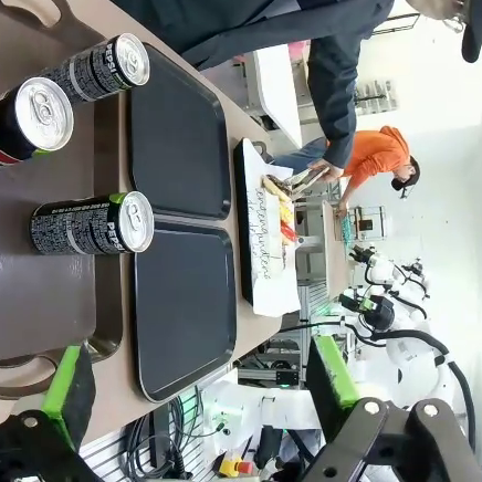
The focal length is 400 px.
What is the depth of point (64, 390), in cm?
10.5
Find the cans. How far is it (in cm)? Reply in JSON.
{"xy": [94, 226], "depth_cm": 32.2}
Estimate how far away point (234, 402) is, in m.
0.97
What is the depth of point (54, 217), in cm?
34.6
